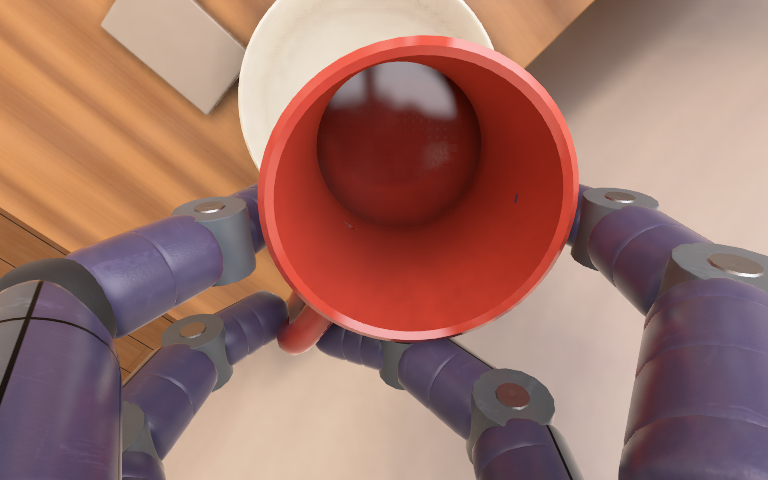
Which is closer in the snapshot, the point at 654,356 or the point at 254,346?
the point at 654,356

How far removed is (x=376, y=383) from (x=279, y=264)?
259 millimetres

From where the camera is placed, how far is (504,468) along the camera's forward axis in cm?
9.2

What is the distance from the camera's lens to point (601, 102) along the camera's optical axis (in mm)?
367

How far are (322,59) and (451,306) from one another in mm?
241

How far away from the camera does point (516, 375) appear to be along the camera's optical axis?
0.12 metres

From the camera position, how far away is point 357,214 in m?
0.19

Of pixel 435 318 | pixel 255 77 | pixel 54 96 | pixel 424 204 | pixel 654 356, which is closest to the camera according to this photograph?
pixel 654 356

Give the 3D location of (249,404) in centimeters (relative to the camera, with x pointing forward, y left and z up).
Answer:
(53.9, 17.5, -21.3)

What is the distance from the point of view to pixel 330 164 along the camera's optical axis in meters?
0.18

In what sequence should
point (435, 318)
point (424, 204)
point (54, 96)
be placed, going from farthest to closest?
point (54, 96) → point (424, 204) → point (435, 318)

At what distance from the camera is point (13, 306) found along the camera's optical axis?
0.221ft

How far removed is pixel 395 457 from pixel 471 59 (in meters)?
0.26

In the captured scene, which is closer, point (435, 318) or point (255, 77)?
point (435, 318)

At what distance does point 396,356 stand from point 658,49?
37.6cm

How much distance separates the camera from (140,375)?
4.61 inches

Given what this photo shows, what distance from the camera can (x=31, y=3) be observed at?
295 millimetres

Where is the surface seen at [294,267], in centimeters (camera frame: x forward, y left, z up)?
(11.6, 2.5, -0.8)

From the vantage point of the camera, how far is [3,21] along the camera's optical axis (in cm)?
29.9

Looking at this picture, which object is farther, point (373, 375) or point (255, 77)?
point (373, 375)

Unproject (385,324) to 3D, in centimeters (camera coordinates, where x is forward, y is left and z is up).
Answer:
(12.6, 0.0, -2.6)

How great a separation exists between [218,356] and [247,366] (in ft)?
1.87

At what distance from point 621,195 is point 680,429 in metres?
0.08
